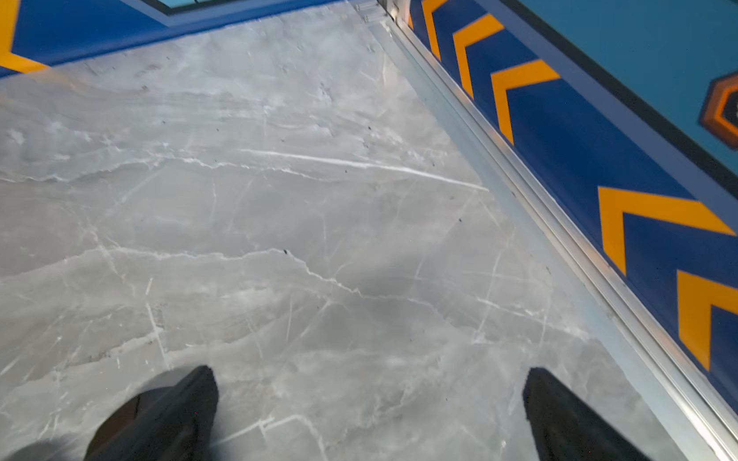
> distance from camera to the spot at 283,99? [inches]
12.4 in
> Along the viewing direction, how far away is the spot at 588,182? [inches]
10.5 in
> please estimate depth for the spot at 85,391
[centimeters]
19.7 cm
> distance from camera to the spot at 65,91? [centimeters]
32.2 cm
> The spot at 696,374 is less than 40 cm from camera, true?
yes
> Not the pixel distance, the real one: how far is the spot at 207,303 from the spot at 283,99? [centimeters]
20.5 cm
